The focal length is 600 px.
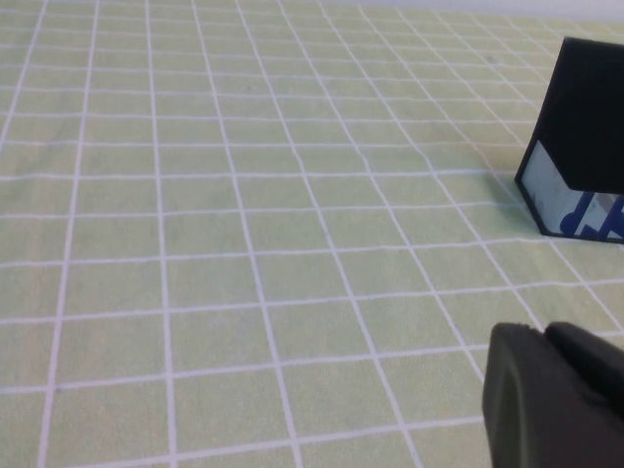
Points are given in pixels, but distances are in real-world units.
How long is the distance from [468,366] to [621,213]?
17.1 centimetres

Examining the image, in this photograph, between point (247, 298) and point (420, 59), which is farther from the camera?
point (420, 59)

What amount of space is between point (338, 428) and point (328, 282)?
0.091m

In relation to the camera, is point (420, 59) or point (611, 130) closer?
point (611, 130)

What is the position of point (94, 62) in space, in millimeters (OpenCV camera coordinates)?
(-176, -139, 492)

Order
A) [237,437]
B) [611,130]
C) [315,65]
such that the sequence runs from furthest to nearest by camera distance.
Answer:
1. [315,65]
2. [611,130]
3. [237,437]

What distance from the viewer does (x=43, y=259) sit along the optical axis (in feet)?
1.005

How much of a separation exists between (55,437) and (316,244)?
0.562ft

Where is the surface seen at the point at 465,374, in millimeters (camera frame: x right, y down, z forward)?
(74, 68, 287)

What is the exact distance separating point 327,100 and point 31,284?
292 mm

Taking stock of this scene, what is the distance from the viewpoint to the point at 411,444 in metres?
0.252

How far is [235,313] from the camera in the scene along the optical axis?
29.7cm

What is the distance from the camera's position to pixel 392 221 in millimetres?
377

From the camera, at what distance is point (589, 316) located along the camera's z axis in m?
0.332

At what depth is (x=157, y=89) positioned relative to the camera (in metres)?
0.472

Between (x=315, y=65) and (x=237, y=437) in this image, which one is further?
(x=315, y=65)

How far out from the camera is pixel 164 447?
0.772 ft

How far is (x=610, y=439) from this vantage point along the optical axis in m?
0.075

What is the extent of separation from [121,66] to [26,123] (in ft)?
0.379

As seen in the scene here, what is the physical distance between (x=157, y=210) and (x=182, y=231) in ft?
0.080

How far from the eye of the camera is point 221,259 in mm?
326

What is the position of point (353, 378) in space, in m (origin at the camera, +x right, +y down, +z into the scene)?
(0.019, 0.067, 0.275)

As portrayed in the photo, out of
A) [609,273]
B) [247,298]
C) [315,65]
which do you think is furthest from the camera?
[315,65]
